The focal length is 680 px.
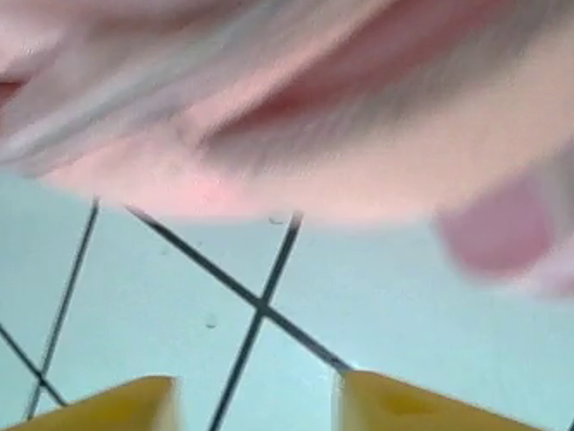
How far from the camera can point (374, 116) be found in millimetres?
129

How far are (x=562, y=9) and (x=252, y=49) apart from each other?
5.5cm

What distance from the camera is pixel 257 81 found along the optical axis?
13.6 cm

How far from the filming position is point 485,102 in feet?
0.409

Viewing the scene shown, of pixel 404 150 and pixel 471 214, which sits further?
pixel 471 214

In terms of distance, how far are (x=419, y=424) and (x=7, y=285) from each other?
0.304m

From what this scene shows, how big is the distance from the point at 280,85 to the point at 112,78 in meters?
0.035

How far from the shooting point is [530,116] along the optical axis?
129 millimetres

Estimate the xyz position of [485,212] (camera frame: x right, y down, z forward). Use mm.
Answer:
(52, -1, 185)

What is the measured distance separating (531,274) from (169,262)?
13.7 cm

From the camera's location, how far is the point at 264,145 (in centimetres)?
13.9

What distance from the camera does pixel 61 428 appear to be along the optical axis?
0.075m

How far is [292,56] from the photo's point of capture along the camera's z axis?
132 mm

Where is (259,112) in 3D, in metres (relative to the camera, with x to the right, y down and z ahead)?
(-0.006, -0.021, 0.140)

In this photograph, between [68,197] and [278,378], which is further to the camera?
[68,197]

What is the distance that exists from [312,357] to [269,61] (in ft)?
0.395

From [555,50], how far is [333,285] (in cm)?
11.7

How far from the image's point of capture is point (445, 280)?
0.197 m

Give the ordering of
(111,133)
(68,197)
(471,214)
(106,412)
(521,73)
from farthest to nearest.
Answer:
1. (68,197)
2. (471,214)
3. (111,133)
4. (521,73)
5. (106,412)

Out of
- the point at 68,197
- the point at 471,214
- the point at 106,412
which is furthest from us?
the point at 68,197

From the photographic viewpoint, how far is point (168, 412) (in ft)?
0.274

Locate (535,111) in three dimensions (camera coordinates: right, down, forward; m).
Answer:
(0.046, -0.019, 0.128)

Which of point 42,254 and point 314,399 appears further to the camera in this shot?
point 42,254
